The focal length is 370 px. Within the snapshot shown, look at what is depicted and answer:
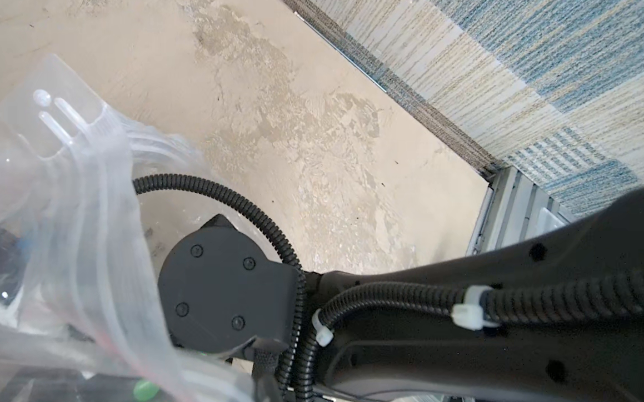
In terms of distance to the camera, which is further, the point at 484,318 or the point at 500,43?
the point at 500,43

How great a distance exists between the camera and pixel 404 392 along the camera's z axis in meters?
0.177

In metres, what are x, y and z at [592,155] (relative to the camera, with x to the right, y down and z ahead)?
(0.334, -0.057, 0.541)

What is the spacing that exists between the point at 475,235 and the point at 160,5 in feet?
1.606

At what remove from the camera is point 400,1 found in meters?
0.504

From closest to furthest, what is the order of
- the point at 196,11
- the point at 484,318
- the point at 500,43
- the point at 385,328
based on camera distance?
the point at 484,318 < the point at 385,328 < the point at 196,11 < the point at 500,43

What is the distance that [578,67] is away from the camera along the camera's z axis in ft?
1.542

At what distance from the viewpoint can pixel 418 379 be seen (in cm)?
16.1

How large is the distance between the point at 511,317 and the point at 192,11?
1.515ft

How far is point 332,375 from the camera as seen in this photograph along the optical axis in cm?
18.3

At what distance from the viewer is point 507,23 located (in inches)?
18.40

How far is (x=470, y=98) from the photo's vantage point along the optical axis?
0.556m

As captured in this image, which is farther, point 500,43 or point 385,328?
point 500,43

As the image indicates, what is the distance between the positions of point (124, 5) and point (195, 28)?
8.6 centimetres

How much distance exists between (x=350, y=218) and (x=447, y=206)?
0.149 m

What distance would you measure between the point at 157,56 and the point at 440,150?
1.292ft

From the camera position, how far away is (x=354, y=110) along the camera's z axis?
1.661 ft

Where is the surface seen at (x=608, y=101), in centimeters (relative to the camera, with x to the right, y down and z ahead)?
(31.7, -10.8, 48.4)

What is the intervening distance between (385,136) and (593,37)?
228 millimetres

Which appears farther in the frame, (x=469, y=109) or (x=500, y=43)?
(x=469, y=109)

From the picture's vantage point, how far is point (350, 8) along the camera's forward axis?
542mm

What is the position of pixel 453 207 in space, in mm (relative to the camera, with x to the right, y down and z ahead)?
(165, 6, 529)

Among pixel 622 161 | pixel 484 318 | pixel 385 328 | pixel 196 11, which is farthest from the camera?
pixel 622 161
